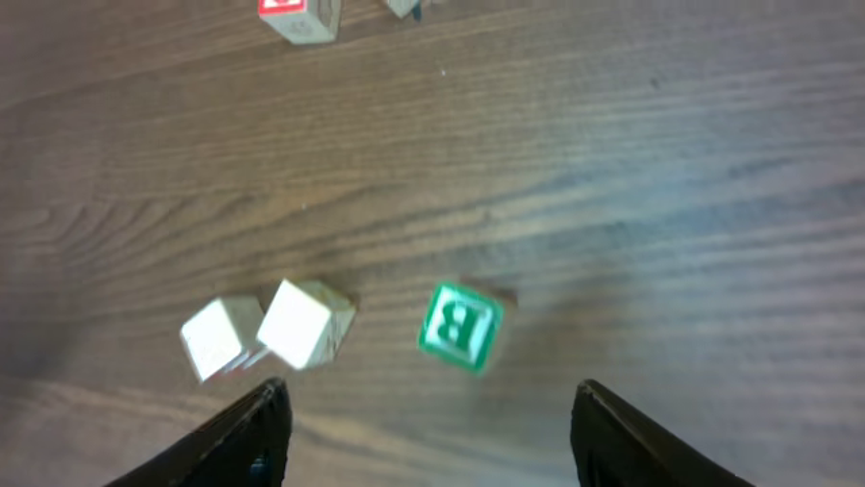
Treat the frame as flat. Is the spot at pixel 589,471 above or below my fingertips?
below
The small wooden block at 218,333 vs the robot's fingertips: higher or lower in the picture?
higher
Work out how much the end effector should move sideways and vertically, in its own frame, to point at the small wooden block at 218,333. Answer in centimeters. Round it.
left 10 cm, then down 6 cm
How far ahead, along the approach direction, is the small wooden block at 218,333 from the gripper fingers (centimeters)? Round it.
11 cm
